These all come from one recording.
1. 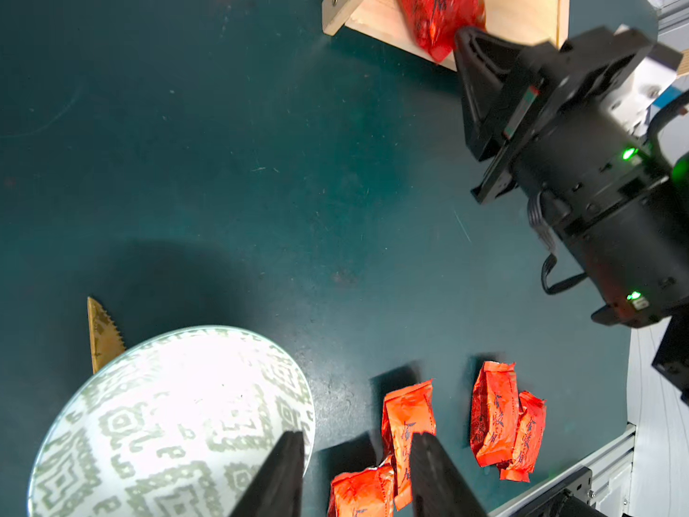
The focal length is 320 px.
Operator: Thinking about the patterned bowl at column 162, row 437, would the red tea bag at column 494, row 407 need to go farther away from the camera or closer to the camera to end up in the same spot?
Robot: closer
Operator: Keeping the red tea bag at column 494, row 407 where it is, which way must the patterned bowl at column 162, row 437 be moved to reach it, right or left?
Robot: right
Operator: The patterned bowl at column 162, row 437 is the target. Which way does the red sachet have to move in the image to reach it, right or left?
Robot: left
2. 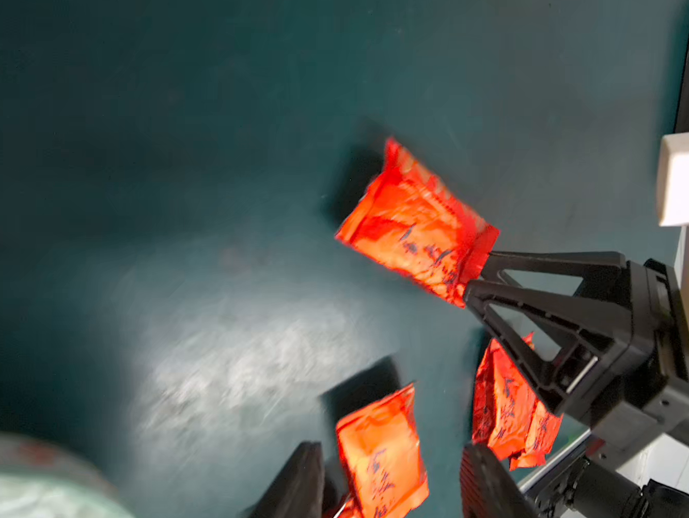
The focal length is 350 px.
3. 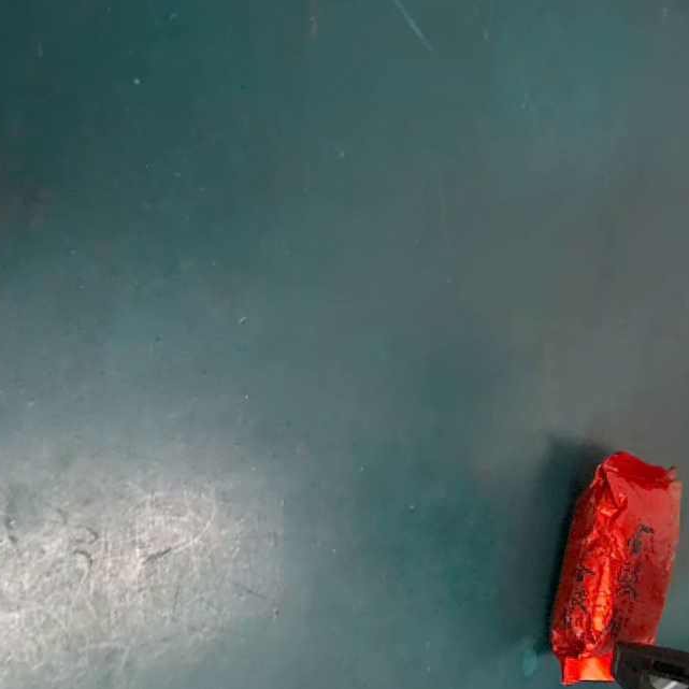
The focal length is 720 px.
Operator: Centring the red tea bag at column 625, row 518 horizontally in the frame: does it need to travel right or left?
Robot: left
